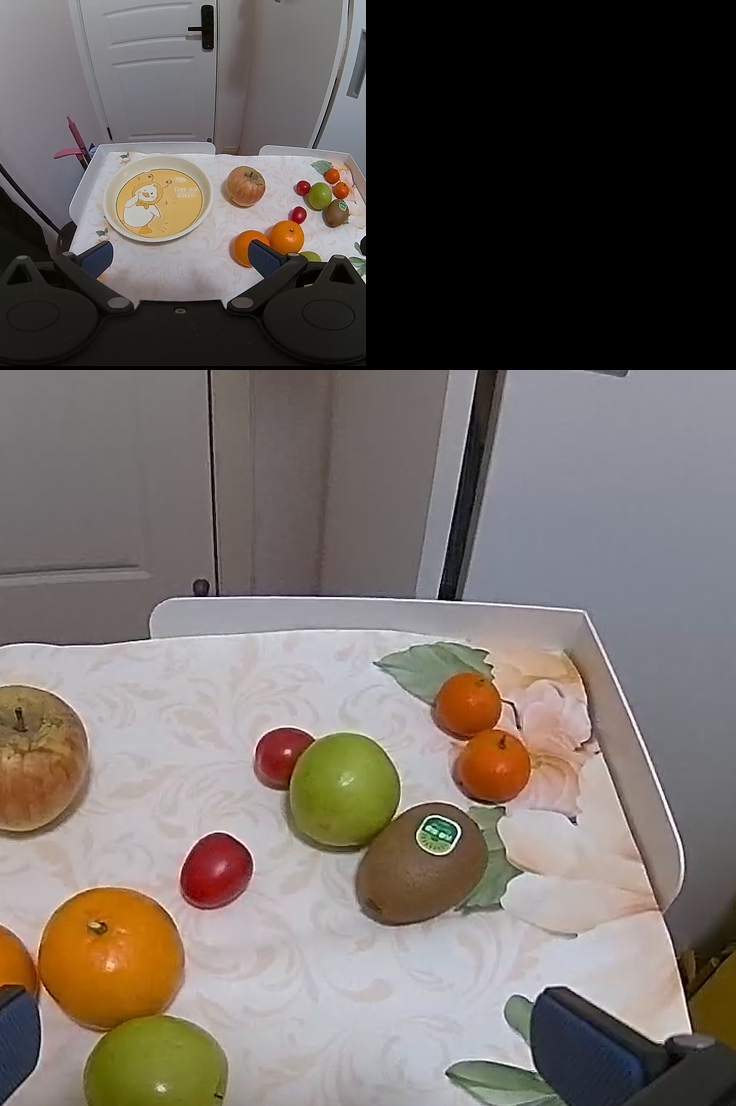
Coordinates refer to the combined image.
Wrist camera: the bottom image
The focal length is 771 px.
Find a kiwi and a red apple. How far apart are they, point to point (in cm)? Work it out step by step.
Kiwi: pixel (422, 863), depth ≈ 33.7 cm
Red apple: pixel (17, 770), depth ≈ 33.9 cm
Offset across the image ≈ 18.9 cm
Depth offset = 33.9 − 33.7 = 0.2 cm
Total distance = √(offset across the image² + depth offset²) = √(18.9² + 0.2²) = 18.9 cm
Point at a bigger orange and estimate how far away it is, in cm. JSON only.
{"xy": [112, 955], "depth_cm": 29.3}
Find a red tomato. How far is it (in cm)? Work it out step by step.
Location: (214, 870)
Edges: (198, 910), (235, 836)
Size in pixels = √((235 − 198)² + (910 − 836)²) = 83 px
Physical size ≈ 3.7 cm
Depth = focal length × physical size ÷ size in pixels = 771 × 3.7 ÷ 83 = 34.4 cm
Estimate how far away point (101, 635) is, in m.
1.553
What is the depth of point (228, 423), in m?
1.184
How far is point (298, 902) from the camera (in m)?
0.362
